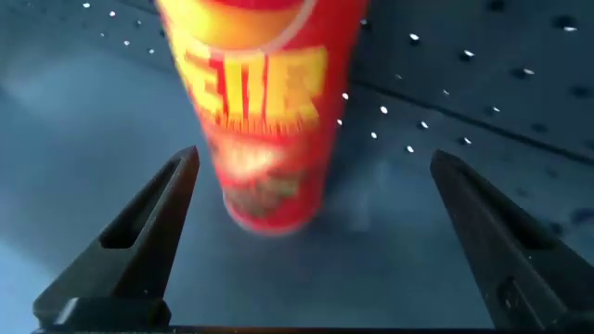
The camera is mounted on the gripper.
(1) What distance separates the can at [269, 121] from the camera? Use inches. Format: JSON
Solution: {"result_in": 4.3}
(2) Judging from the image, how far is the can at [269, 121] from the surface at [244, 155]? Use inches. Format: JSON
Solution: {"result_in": 1.0}
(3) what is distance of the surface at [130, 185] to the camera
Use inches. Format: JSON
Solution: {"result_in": 8.4}
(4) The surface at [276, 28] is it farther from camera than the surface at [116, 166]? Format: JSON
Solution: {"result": false}
